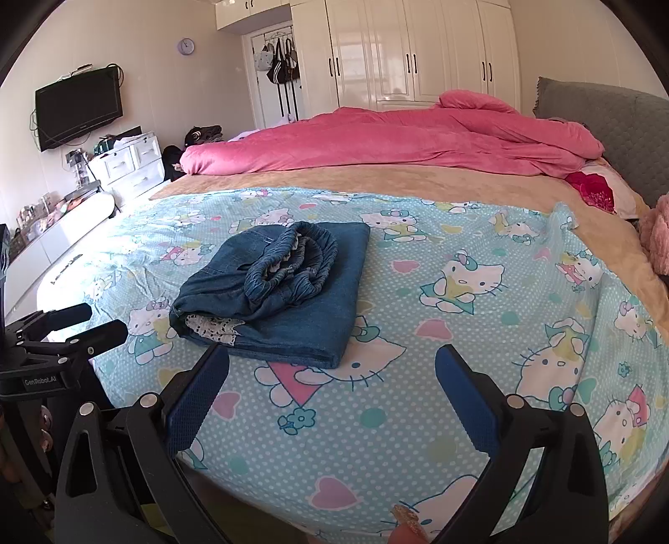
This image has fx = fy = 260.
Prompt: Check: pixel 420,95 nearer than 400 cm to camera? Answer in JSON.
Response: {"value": true}

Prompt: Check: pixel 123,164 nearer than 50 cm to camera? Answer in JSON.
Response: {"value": false}

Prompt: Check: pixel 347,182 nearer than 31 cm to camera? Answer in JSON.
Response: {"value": false}

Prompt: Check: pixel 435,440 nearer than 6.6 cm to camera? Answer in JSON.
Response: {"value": false}

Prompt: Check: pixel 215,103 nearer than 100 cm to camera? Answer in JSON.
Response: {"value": false}

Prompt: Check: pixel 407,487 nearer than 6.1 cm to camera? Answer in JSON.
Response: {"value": false}

